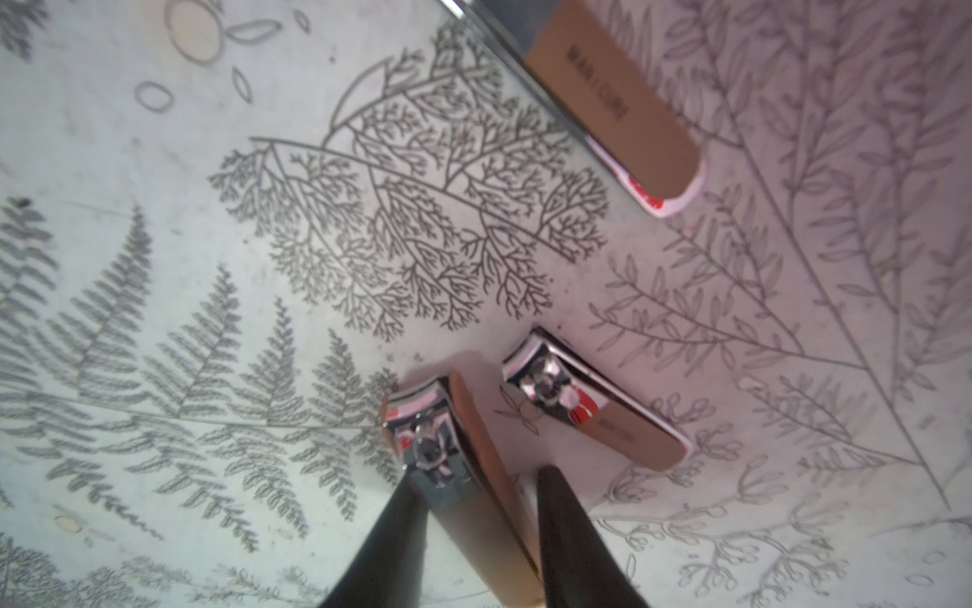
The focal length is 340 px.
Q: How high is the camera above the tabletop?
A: 6.9cm.
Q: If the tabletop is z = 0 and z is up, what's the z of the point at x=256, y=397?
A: 0.0cm.
